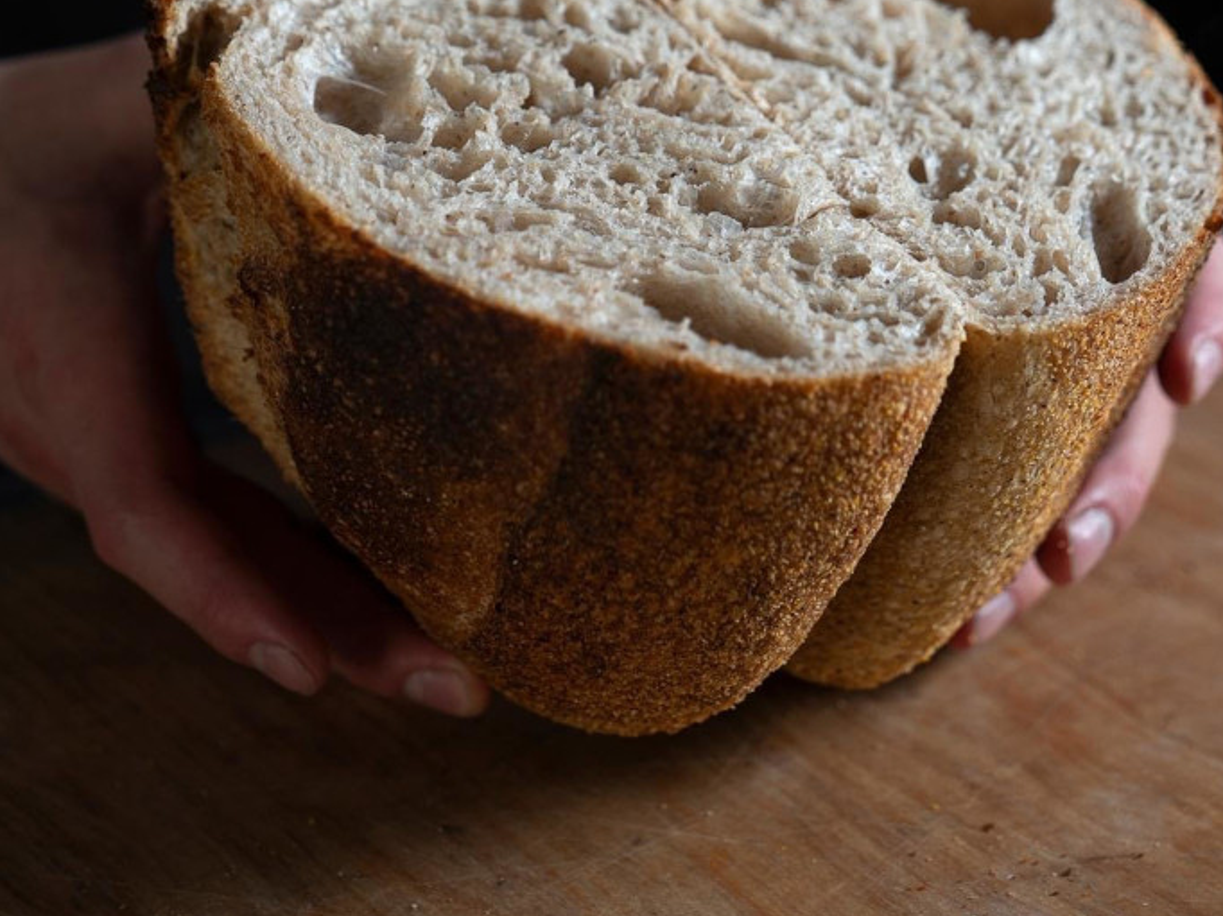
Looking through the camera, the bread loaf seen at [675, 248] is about 0.56 metres away.
